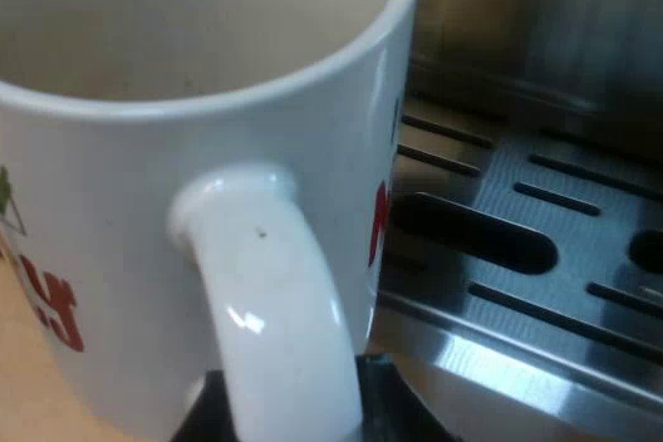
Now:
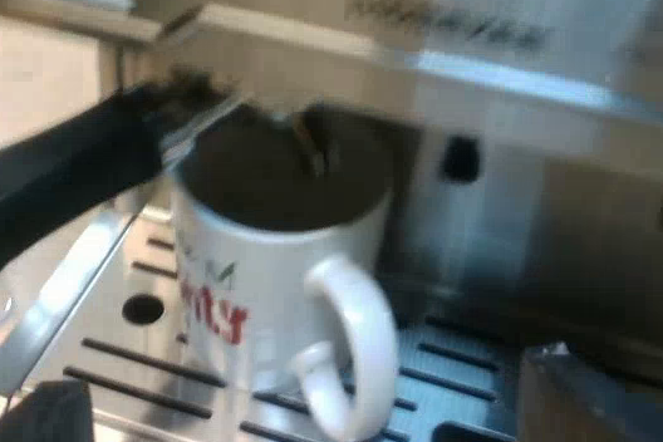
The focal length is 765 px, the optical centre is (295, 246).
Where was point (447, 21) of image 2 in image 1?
out of view
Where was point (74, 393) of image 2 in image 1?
on the gripper
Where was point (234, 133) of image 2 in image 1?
out of view
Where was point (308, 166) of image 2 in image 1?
out of view
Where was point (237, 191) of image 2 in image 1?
out of view
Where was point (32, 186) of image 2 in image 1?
out of view
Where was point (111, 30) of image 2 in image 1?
out of view
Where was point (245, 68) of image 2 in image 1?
out of view
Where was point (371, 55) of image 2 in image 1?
out of view
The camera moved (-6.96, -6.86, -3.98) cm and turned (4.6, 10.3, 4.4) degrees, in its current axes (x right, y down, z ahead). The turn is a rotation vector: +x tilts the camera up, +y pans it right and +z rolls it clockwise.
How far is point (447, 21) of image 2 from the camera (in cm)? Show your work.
In image 1: out of view, so can't triangulate
Estimated depth ≈ 15.2 cm
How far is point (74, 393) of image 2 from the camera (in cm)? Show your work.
In image 1: it moves with the camera, so can't triangulate
Estimated depth ≈ 10.9 cm
